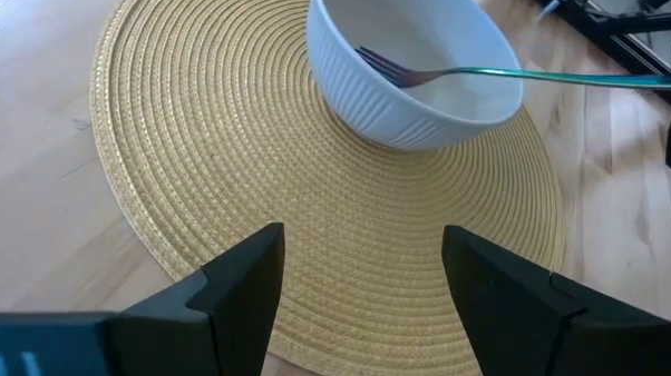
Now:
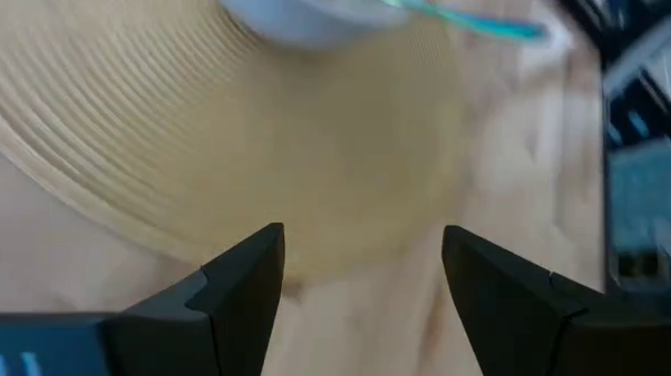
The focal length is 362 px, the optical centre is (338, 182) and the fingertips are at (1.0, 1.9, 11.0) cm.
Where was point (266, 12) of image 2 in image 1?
[376, 119]
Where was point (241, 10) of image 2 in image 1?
[351, 118]
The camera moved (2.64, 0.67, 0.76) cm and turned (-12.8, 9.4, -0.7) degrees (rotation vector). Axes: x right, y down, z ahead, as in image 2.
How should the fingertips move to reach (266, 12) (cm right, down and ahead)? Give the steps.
Match in image 1: (376, 119)
Lens distortion: small
Corrected for the turn = (376, 119) rotated by (12.8, -9.4, 0.7) degrees = (318, 31)
Disparity in x = 318 - 266 = 52 px
Pixels from centre = 318 - 338 = -20 px
Depth = (focal length × move right - pixels from centre × move ahead) / disparity = (362 × 2.64 - (-20) × 0.76) / 52 = (955.68 - (-15.2)) / 52 = 970.88 / 52 = 18.7 cm
Right of the camera = (x - centre x) × depth / focal length = (266 - 338) × 18.7 / 362 = -3.7 cm
Down from the camera = (y - centre y) × depth / focal length = (12 - 182) × 18.7 / 362 = -8.8 cm
From the fingertips = (right, down, depth) - fingertips = (-3.7, -8.8, 18.7) - (1.0, 1.9, 11.0) = (-4.7, -10.7, 7.7) cm
Is that point where the fingertips would close? no
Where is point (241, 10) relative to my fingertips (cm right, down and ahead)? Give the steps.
Match in image 1: (351, 118)
Lens distortion: small
Corrected for the turn = (351, 118) rotated by (12.8, -9.4, 0.7) degrees = (291, 28)
Disparity in x = 291 - 241 = 50 px
Pixels from centre = 291 - 338 = -47 px
Depth = (focal length × move right - pixels from centre × move ahead) / disparity = (362 × 2.64 - (-47) × 0.76) / 50 = (955.68 - (-35.72)) / 50 = 991.4 / 50 = 19.8 cm
Right of the camera = (x - centre x) × depth / focal length = (241 - 338) × 19.8 / 362 = -5.3 cm
Down from the camera = (y - centre y) × depth / focal length = (10 - 182) × 19.8 / 362 = -9.4 cm
From the fingertips = (right, down, depth) - fingertips = (-5.3, -9.4, 19.8) - (1.0, 1.9, 11.0) = (-6.3, -11.3, 8.8) cm
Is that point where the fingertips would close? no
